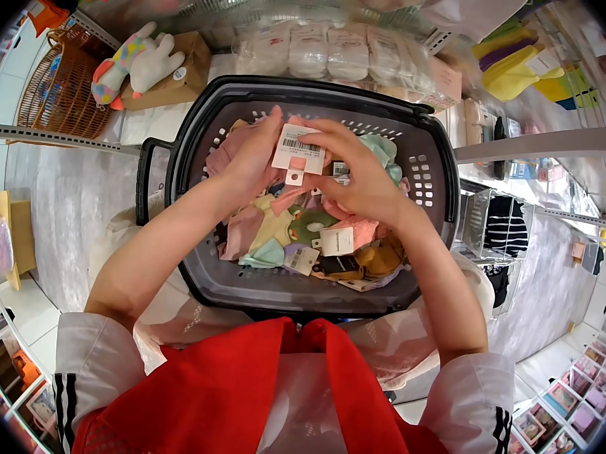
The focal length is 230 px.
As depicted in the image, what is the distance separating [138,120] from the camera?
51.6 cm

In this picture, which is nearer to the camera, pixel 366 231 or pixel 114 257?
pixel 114 257

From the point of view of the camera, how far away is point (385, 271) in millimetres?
418

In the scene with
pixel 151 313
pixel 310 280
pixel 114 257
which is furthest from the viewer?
pixel 310 280

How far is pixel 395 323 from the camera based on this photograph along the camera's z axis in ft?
1.075

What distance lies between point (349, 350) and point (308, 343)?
84 millimetres

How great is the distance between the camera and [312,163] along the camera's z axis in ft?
0.812

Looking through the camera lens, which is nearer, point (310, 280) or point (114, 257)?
point (114, 257)

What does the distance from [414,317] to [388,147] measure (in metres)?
0.325

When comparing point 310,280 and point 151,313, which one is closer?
point 151,313

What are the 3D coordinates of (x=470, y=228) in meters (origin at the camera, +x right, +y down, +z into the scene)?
(0.612, 0.005, 0.694)

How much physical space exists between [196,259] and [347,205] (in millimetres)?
269

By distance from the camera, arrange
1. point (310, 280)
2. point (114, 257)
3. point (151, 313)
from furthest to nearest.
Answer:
point (310, 280), point (151, 313), point (114, 257)

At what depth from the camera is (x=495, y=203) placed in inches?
23.32

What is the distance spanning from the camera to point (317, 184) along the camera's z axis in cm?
25.7

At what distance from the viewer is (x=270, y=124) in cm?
22.9

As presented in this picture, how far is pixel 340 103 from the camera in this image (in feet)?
1.053

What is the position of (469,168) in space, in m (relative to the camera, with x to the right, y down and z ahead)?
(0.528, -0.186, 0.588)

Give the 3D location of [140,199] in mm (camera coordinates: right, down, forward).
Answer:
(-278, -48, 326)

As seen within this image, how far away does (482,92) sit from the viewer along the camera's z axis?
0.517 meters

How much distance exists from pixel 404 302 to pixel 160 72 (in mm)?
690

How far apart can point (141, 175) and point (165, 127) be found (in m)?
0.331

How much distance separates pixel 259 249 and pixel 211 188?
0.763 feet
